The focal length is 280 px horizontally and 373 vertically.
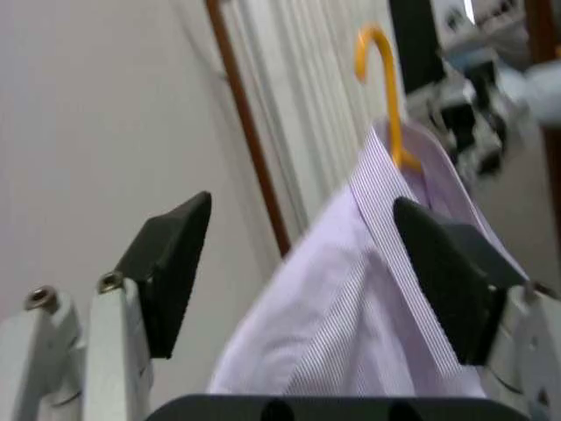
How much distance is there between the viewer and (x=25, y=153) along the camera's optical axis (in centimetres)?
39.3

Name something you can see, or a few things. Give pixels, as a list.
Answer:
- hanger hook (389, 78)
- shirt (376, 316)

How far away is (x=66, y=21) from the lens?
488 mm

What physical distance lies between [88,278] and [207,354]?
0.988 ft

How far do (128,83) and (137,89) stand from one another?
0.073 feet

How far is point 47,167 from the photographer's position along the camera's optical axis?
415 millimetres

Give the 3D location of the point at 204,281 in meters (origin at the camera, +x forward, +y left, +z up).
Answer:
(0.695, 0.180, -0.126)

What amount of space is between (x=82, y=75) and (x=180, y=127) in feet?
0.802

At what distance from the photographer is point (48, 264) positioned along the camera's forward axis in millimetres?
394

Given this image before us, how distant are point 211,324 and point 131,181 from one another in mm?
309

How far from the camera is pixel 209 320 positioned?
0.678 meters

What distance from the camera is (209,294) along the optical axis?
2.284ft

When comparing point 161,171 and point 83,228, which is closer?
point 83,228

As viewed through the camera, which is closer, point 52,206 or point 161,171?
point 52,206

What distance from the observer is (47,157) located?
417 millimetres

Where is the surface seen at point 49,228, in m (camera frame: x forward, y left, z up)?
(0.402, 0.327, -0.017)

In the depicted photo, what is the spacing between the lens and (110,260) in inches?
18.92
